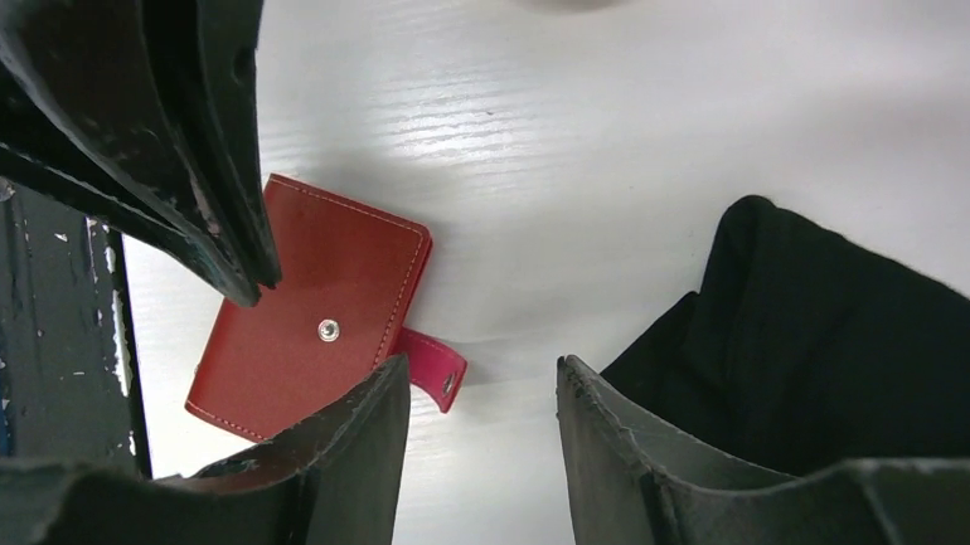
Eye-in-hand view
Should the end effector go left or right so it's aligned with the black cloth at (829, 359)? right
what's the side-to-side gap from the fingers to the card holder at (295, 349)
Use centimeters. left: 7 centimeters
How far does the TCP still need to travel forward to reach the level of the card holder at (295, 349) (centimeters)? about 4 centimeters
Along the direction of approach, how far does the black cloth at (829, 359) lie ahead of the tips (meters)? about 0.03 meters
